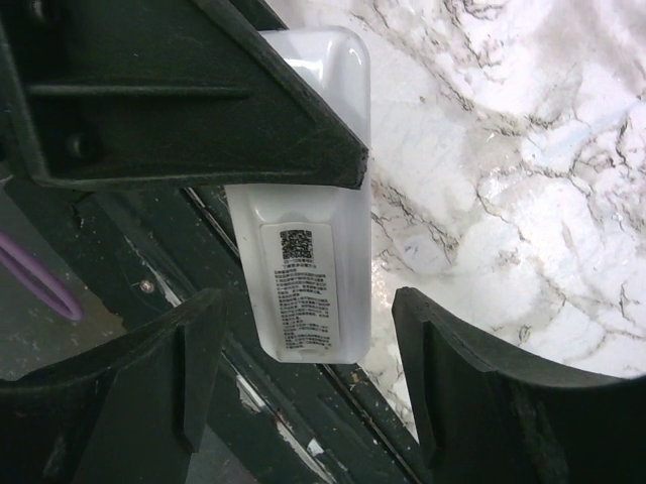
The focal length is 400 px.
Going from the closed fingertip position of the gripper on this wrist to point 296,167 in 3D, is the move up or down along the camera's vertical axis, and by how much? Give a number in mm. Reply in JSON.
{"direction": "up", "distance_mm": 40}

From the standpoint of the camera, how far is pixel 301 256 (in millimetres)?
134

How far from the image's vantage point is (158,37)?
9.1 cm

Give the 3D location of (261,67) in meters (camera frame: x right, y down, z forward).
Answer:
(-0.015, -0.042, 0.094)

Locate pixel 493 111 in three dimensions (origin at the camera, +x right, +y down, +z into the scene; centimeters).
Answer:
(11.0, -8.7, 25.8)

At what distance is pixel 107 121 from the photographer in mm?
101

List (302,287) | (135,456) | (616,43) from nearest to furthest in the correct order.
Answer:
(135,456) → (302,287) → (616,43)

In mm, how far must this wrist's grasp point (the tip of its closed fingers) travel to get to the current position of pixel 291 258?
21

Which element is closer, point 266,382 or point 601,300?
point 601,300

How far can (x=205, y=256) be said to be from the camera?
318 mm

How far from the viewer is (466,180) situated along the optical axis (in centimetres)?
27.2

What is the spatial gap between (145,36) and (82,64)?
1.8 cm

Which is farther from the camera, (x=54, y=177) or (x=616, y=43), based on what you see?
(x=616, y=43)

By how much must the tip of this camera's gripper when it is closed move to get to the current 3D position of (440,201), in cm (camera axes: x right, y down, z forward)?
(8.7, -5.0, 13.0)

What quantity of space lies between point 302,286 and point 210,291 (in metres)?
0.03

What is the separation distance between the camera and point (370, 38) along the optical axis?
0.839 ft

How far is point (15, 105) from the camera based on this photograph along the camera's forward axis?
0.282 feet

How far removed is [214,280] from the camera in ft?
1.06

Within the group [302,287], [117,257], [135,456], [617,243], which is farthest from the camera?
[117,257]

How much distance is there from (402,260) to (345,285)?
160 millimetres

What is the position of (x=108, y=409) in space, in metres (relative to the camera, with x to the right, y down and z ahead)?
(-0.037, 0.028, 0.066)

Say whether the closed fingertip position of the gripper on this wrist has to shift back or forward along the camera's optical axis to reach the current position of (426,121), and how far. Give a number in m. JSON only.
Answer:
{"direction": "forward", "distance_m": 0.116}

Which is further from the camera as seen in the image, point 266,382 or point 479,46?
point 266,382

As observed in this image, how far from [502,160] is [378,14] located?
12.5cm

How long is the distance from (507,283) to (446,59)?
0.16m

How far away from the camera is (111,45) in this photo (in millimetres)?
92

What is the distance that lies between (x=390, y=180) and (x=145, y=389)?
22.8cm
